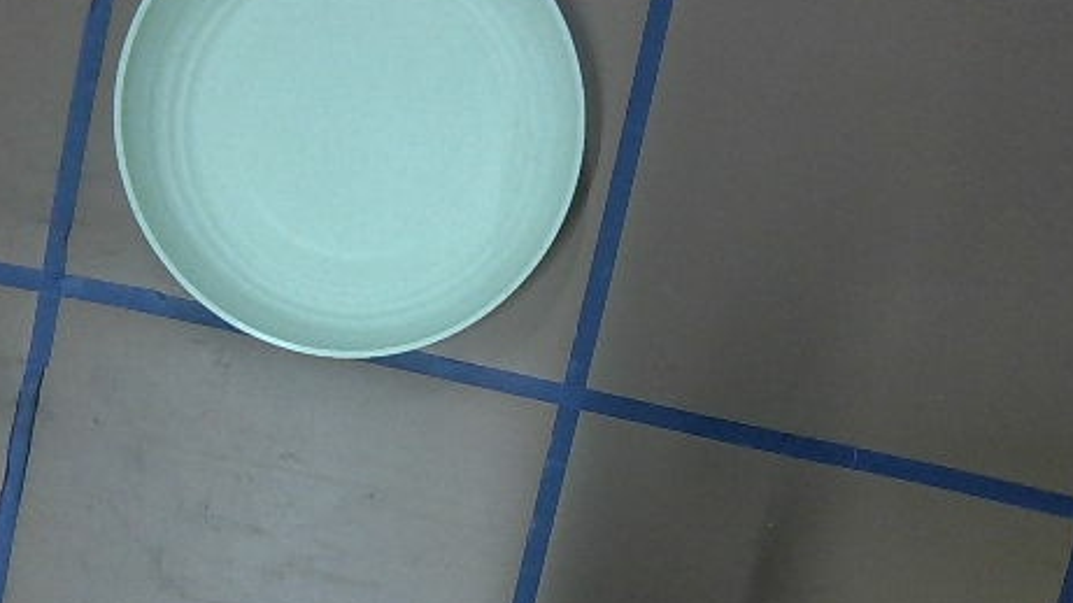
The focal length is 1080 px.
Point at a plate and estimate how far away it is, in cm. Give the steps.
Location: (350, 110)
Opposite edges: (115, 117), (585, 117)
Size in the image = 585 - 115 = 470 px
Actual size ~ 20.2 cm
Distance = focal length * actual size / size in the image = 1080 * 20.2 / 470 = 46.4 cm
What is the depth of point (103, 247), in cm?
49.0
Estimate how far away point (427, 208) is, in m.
0.481
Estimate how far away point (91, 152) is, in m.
0.486
